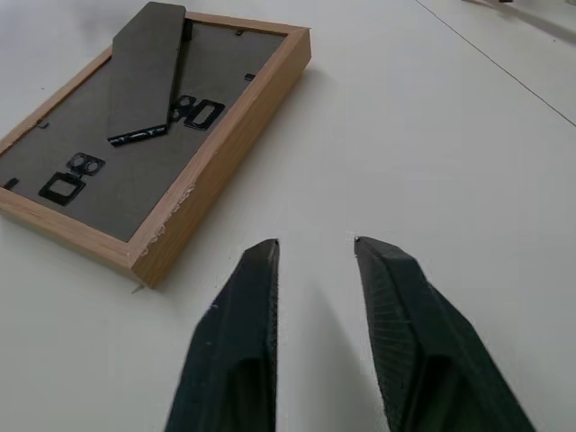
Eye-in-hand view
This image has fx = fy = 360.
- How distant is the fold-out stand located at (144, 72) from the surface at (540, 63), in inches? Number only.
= 8.8
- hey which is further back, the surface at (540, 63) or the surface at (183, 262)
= surface at (540, 63)
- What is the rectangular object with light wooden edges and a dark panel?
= It is a picture frame lying face down, with its back showing.
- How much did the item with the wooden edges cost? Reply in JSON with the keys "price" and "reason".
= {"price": null, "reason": "The photo shows no price, so the cost can't be told from it."}
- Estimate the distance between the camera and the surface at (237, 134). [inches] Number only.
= 6.6
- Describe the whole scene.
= A wooden-edged picture frame lies face down on a plain white surface, showing its dark backing, metal-style hangers and support leg. The two dark fingers of a gripper reach in from the bottom, open and holding nothing. A thin dark line crosses the upper right, where part of another object is just visible at the edge.
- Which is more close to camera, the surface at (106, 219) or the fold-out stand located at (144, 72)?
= surface at (106, 219)
